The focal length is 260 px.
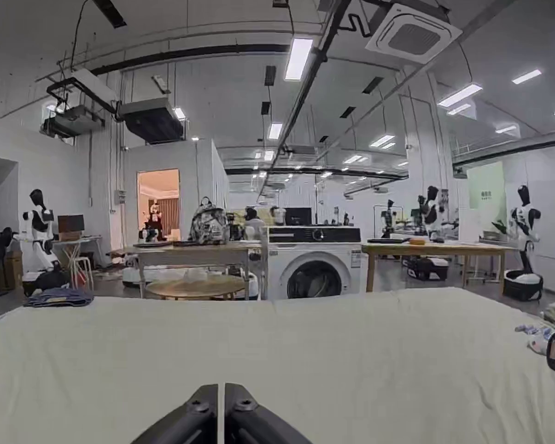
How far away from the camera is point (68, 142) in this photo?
5.005 metres

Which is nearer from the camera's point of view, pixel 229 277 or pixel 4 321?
pixel 4 321

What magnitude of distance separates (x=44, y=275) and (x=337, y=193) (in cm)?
796.7

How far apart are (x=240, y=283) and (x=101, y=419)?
5.304 ft

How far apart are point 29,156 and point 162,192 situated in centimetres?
359.1

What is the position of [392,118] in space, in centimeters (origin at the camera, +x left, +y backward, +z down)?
(-379.8, -784.6, -339.9)

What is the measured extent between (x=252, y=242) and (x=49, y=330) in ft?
4.355

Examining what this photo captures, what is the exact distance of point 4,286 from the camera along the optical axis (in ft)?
8.411

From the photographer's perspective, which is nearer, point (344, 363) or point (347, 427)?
point (347, 427)

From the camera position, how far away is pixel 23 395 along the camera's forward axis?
0.226m

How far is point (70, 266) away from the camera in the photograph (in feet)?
10.556

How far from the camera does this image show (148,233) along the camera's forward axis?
3369 millimetres

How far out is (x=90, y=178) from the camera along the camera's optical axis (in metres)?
5.172

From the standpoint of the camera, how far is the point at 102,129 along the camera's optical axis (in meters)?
5.219

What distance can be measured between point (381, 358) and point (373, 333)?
0.147 metres

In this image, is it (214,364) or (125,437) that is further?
(214,364)

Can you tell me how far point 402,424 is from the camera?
1.003 feet

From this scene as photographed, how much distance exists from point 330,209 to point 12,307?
324.35 inches

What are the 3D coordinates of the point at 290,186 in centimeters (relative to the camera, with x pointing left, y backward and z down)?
(-45.2, -859.8, -114.7)

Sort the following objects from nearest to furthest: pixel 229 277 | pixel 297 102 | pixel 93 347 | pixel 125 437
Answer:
pixel 125 437 → pixel 93 347 → pixel 229 277 → pixel 297 102

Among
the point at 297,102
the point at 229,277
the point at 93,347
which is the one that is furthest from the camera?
the point at 297,102

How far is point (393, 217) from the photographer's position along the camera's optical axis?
22.685 feet

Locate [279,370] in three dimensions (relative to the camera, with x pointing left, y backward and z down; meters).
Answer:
(-0.015, -0.475, 0.297)
